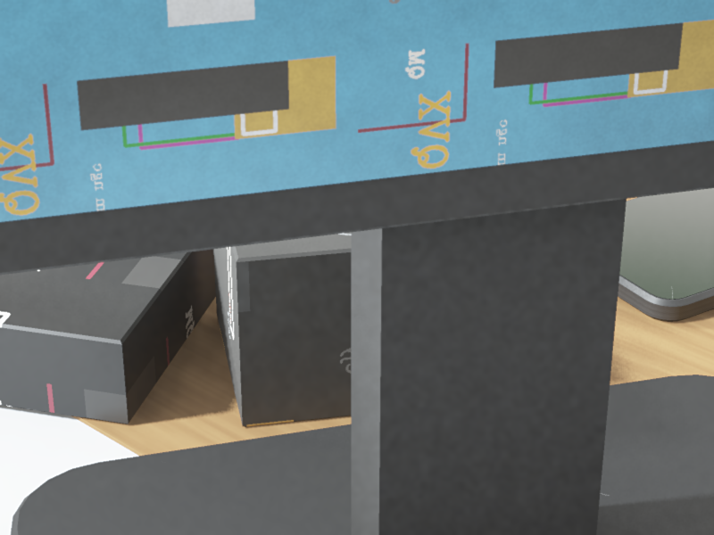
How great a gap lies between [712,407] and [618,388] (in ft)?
0.090

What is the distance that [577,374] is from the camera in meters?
0.369

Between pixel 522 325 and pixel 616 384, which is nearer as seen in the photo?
pixel 522 325

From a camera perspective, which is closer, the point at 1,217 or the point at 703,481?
the point at 1,217

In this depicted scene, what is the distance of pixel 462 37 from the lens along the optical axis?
0.310 m

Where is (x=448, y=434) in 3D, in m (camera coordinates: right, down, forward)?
(0.021, 0.038, 0.367)

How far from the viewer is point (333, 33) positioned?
0.303 meters

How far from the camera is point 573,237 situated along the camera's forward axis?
351mm

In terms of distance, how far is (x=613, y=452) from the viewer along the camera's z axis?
443mm

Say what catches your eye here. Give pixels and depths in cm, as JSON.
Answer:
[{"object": "box", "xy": [98, 332], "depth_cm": 46.2}]

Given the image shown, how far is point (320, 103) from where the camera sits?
30.9cm

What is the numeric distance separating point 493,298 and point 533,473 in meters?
0.051

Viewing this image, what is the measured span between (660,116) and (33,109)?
0.126 meters

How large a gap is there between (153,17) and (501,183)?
0.080 m

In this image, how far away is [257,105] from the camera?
0.306 meters

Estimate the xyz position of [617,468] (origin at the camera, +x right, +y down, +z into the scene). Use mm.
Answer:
(70, 54, 436)

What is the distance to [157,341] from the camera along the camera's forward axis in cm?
48.7
